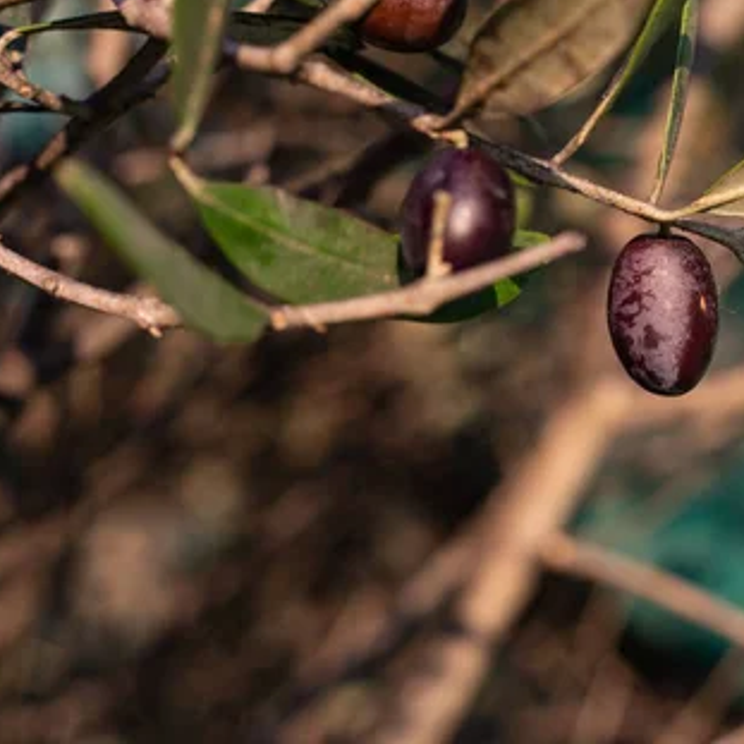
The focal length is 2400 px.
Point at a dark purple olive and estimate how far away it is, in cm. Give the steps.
Pixel: (663, 312)
Opposite edges: (656, 235), (668, 393)
Apparent size = √((668 - 656)² + (393 - 235)²) = 158 px
Real size ≈ 2.1 cm
Distance = focal length × real size / apparent size = 2400 × 2.1 / 158 = 31.9 cm
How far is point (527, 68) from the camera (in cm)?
29.8
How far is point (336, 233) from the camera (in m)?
0.298
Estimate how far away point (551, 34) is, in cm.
29.4
